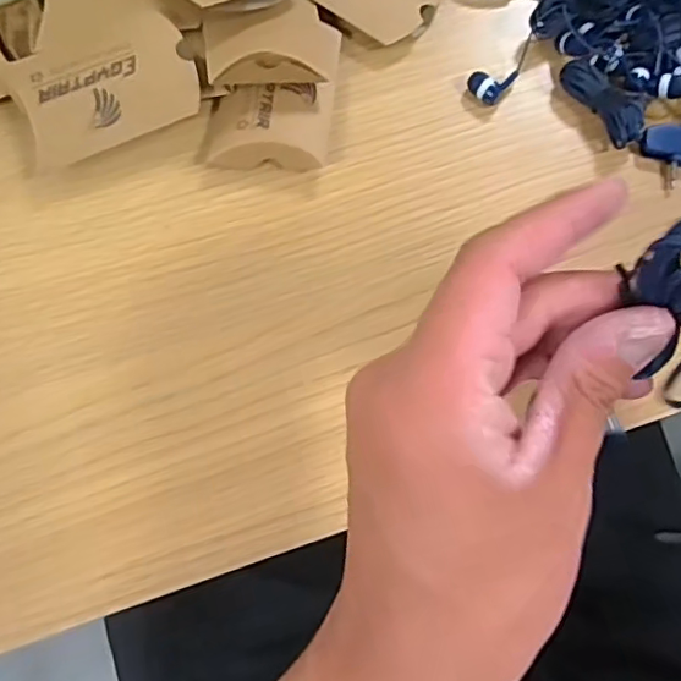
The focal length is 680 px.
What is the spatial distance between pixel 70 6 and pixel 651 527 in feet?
1.506

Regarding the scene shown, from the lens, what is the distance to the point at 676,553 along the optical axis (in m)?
0.449

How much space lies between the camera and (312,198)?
33.3 cm

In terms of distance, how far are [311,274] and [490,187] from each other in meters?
0.100

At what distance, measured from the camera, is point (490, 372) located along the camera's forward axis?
165 mm

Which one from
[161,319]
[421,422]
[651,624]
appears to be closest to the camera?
[421,422]

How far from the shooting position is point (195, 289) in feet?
1.073

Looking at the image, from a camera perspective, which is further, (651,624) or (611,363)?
(651,624)

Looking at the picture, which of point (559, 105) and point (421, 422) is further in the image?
point (559, 105)

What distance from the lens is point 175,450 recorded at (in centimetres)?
30.8

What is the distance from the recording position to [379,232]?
0.329 m

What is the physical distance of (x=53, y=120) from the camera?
32.2cm

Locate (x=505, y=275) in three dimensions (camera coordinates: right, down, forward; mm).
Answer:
(42, -17, 169)

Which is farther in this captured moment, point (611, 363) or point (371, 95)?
point (371, 95)

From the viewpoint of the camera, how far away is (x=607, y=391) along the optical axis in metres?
0.176

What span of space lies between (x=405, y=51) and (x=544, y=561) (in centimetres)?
27.6

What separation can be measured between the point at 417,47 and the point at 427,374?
251 millimetres

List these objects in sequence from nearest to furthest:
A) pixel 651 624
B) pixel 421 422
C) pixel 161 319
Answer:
pixel 421 422, pixel 161 319, pixel 651 624

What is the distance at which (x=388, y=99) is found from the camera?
0.345 m

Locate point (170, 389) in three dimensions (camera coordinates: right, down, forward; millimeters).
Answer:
(-76, 21, 314)

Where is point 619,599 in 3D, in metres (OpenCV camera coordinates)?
(0.177, 0.163, 0.427)

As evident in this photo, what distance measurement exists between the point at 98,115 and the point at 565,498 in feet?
0.890

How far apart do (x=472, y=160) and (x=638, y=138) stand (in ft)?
0.278
